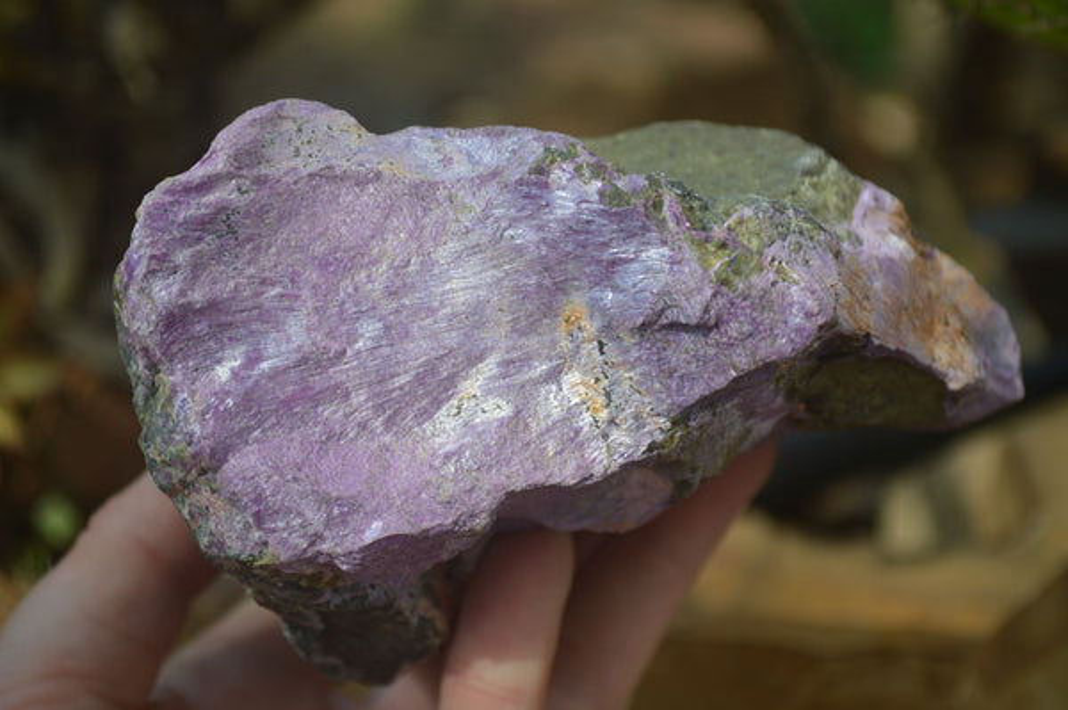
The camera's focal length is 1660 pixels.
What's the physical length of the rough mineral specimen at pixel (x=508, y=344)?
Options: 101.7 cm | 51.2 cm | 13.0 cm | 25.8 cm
13.0 cm
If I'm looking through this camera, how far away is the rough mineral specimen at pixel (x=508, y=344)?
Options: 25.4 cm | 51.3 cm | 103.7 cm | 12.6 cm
25.4 cm
